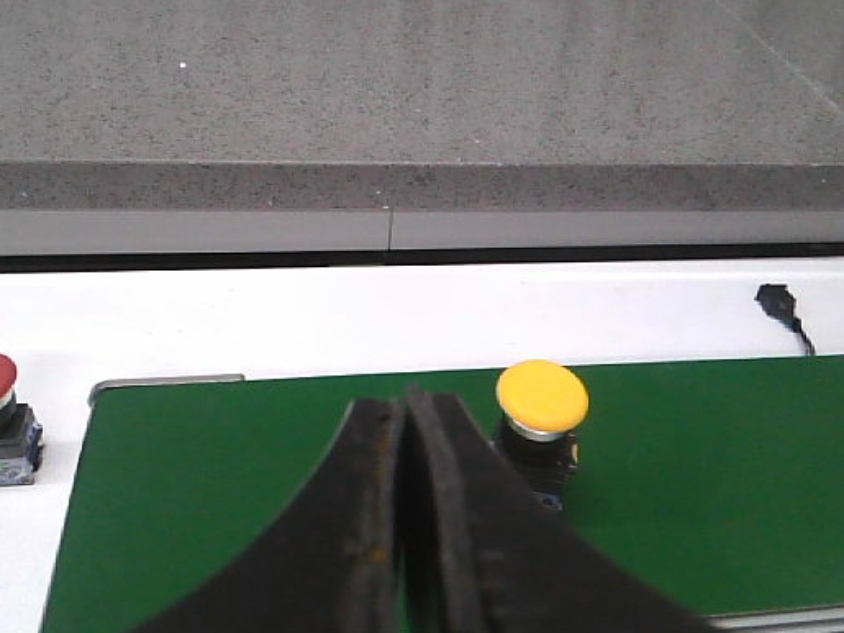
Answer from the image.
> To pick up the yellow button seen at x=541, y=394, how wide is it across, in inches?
Approx. 1.5 in
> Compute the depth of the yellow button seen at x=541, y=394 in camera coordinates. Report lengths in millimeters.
Approx. 350 mm
